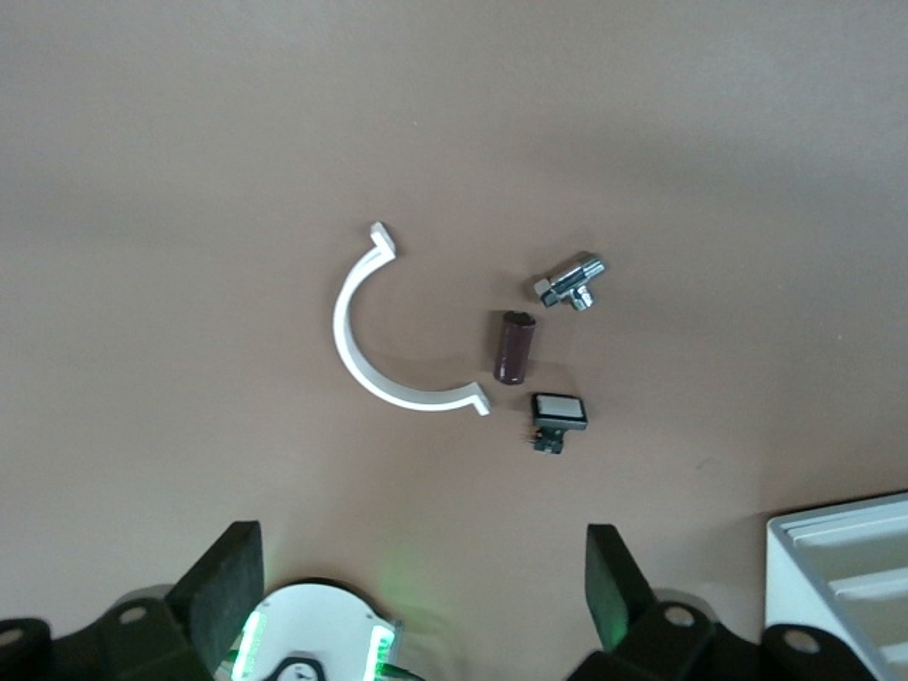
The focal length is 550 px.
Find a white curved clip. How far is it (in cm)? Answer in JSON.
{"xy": [423, 400], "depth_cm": 51.7}
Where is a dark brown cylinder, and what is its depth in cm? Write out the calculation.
Position in the image: (518, 327)
Opposite edges: (508, 384), (520, 312)
Apparent size = √((520 − 508)² + (384 − 312)²) = 73 px
True size ≈ 6.5 cm
Depth = focal length × true size / apparent size = 550 × 6.5 / 73 = 49.0 cm
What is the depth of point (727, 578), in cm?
65.5
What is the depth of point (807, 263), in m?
0.469
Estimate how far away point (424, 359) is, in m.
0.514
